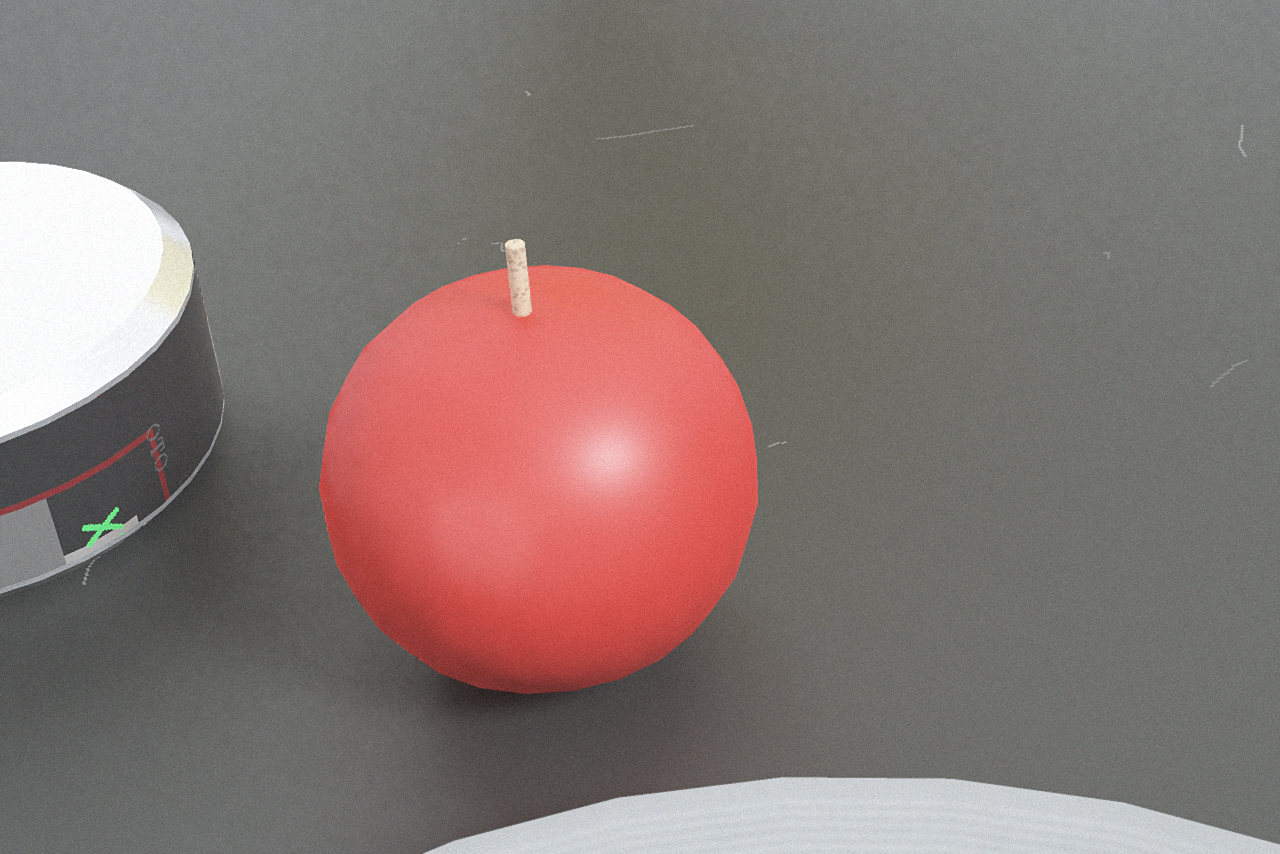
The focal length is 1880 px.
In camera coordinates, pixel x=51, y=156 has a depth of 0.40 m.
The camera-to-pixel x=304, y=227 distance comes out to 0.37 m.
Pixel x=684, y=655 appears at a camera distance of 0.27 m.
